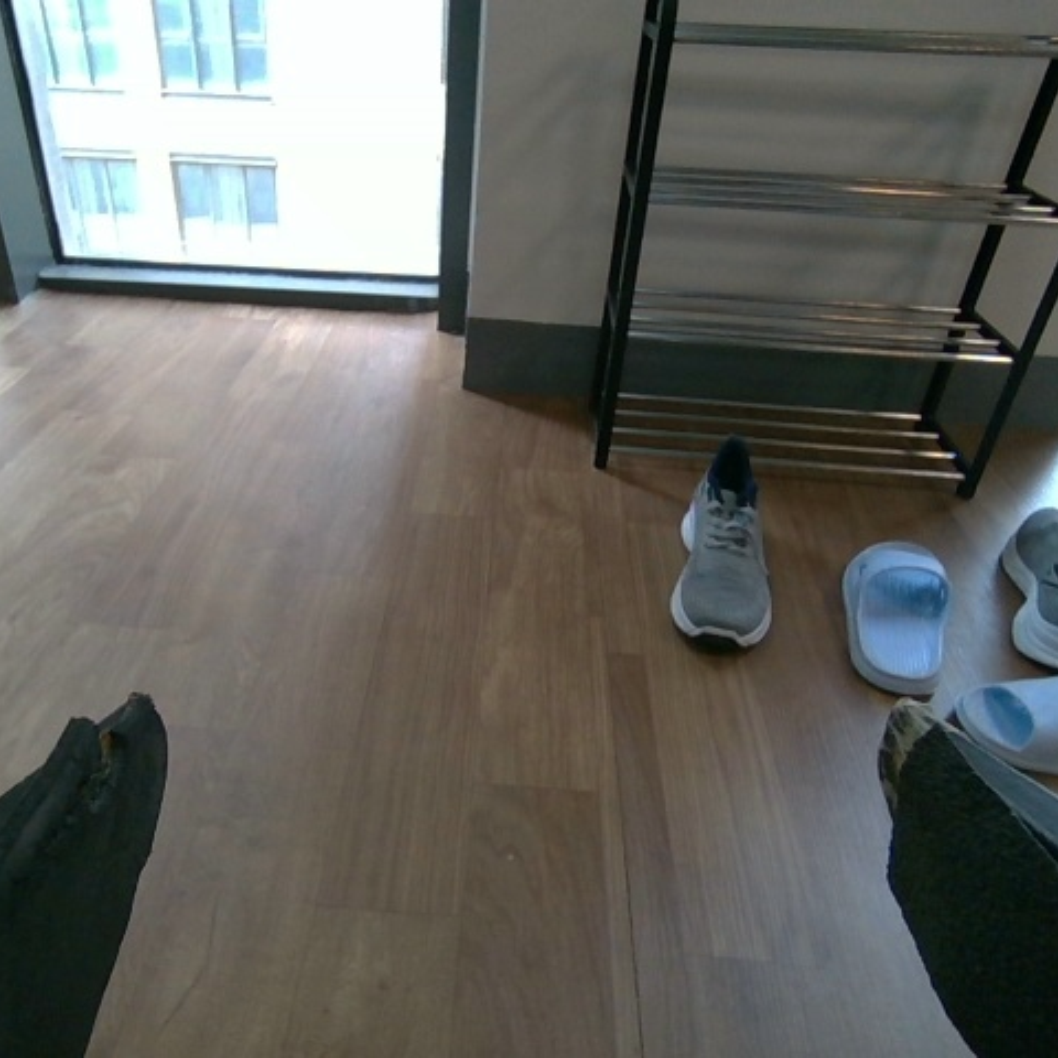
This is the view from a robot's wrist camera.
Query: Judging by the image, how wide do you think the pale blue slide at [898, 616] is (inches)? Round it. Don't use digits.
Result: Four inches.
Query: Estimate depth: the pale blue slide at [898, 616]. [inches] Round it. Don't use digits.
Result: Thirty-four inches.
